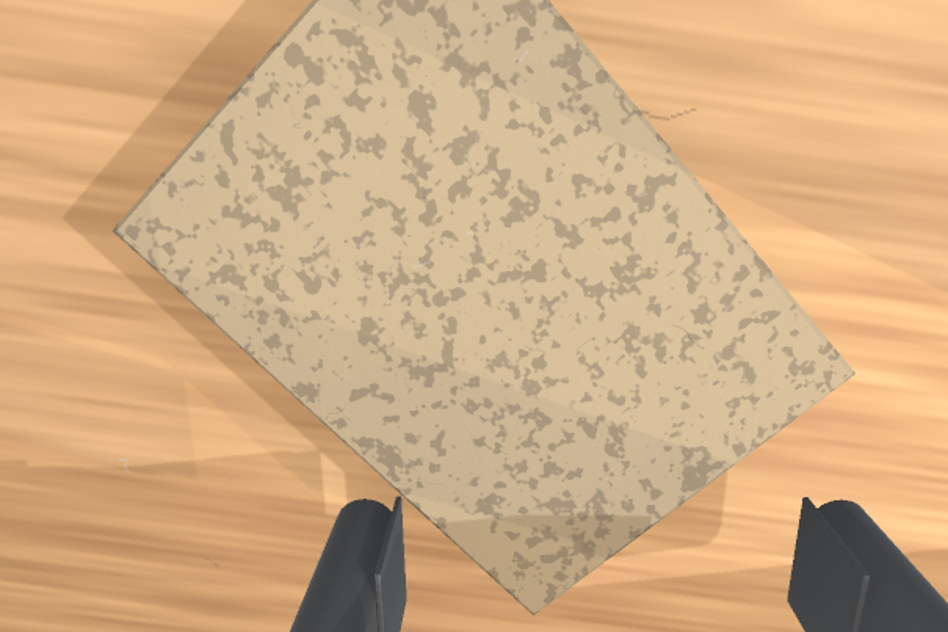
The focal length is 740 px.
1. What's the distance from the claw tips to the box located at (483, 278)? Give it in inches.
Approx. 2.2 in
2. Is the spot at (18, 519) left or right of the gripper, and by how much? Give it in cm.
Left by 12.5 cm
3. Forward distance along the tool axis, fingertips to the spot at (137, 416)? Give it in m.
Approx. 0.025 m
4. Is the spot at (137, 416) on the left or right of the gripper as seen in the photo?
Left
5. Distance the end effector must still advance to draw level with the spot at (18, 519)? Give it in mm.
Approx. 25 mm
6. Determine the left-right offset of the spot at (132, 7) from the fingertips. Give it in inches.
Left by 3.2 in
